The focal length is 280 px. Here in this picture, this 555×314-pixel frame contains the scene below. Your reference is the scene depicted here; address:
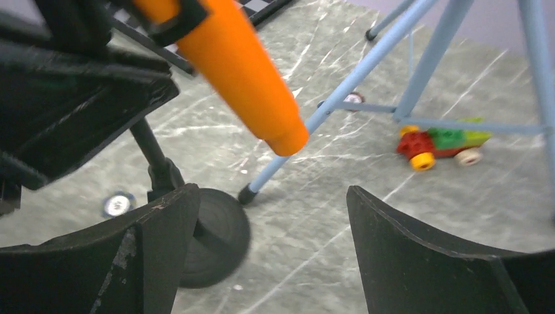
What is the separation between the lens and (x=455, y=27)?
0.257 m

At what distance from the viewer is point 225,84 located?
12.6cm

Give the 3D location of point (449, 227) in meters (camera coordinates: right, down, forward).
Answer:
(0.200, 0.086, 0.339)

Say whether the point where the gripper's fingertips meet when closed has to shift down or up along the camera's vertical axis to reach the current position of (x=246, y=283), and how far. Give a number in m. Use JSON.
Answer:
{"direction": "down", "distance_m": 0.120}

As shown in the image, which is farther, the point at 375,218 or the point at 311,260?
the point at 311,260

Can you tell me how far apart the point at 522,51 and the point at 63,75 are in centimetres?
66.2

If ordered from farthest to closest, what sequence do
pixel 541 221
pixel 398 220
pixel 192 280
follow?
1. pixel 541 221
2. pixel 192 280
3. pixel 398 220

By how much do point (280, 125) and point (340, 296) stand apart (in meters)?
0.233

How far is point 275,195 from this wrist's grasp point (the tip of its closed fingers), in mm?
215

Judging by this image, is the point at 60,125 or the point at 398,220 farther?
the point at 60,125

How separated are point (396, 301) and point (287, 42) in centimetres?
51.0

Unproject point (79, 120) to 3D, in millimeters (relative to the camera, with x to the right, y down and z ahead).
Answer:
(-101, -18, 139)

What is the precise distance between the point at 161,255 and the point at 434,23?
62.4 cm

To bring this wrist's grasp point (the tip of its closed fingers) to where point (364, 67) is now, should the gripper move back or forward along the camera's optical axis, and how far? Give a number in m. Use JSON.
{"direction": "forward", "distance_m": 0.100}

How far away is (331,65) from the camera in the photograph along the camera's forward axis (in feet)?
1.613

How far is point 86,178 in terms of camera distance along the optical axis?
1.232ft

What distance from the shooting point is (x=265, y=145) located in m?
0.403

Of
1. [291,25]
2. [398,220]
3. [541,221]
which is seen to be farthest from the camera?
[291,25]

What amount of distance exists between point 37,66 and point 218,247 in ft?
0.798

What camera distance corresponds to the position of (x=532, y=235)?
13.08 inches

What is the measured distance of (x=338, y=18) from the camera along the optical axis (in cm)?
56.6

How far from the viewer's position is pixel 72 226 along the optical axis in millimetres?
343

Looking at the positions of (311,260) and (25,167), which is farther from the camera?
(311,260)

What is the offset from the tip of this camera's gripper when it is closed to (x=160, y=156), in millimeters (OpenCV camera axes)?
(-82, -18, 54)

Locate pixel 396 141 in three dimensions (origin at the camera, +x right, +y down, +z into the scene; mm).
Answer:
(163, -20, 405)

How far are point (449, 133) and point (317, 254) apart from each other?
0.727 ft

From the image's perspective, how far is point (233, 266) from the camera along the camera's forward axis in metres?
0.313
